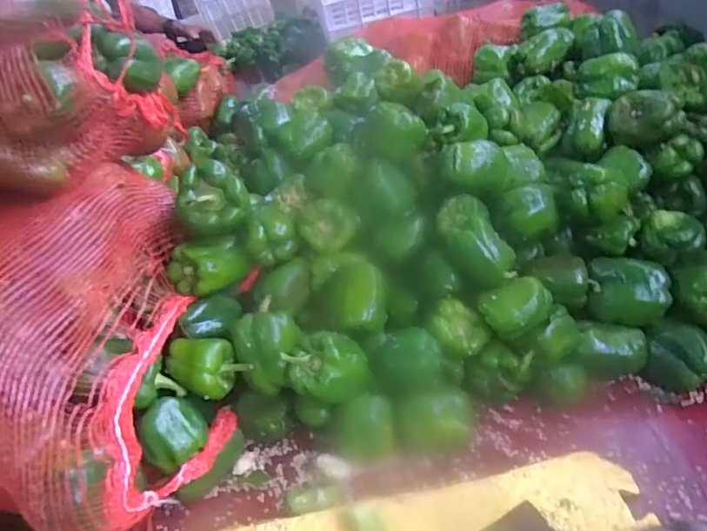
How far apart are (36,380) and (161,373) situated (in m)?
0.15

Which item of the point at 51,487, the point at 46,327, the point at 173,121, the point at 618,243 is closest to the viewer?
the point at 51,487

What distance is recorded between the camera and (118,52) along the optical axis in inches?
24.54

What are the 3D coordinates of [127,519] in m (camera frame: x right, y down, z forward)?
(-0.193, 0.216, 0.456)

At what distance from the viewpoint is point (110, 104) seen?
0.60 metres

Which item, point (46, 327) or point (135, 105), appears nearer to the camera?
point (46, 327)

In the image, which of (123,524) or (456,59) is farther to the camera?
(456,59)

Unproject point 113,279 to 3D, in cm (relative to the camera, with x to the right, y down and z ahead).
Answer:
(-25.9, 1.5, 57.7)

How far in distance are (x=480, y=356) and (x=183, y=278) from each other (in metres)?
0.37

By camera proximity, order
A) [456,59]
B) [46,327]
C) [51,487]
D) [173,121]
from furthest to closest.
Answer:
[173,121] → [456,59] → [46,327] → [51,487]

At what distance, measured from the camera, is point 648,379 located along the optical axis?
0.66 metres

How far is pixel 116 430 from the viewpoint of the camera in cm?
44.9

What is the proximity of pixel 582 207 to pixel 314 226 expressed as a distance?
321mm

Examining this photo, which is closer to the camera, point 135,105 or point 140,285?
point 140,285

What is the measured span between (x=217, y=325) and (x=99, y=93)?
0.29 metres

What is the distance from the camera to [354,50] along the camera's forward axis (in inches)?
36.35

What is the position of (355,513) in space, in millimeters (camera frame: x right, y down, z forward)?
(2, 254, 548)

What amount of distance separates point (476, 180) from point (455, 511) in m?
0.38

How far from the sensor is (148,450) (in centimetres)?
54.3

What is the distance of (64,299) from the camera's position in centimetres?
51.6

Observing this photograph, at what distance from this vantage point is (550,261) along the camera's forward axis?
2.129ft

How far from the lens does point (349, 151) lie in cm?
68.2

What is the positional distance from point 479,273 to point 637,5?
102.2 centimetres
